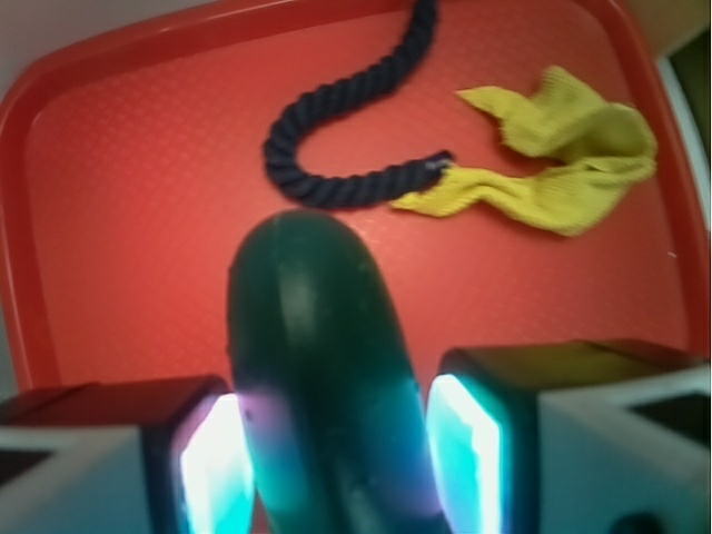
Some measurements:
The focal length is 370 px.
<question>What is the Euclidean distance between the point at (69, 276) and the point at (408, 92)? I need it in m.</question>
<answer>0.220</answer>
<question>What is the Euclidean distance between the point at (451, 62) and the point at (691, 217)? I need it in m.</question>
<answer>0.170</answer>
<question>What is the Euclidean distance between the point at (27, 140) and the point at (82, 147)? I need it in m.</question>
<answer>0.039</answer>
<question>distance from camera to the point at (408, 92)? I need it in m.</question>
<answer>0.206</answer>
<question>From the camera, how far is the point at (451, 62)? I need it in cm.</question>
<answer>20.7</answer>
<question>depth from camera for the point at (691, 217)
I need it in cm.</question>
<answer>19.7</answer>
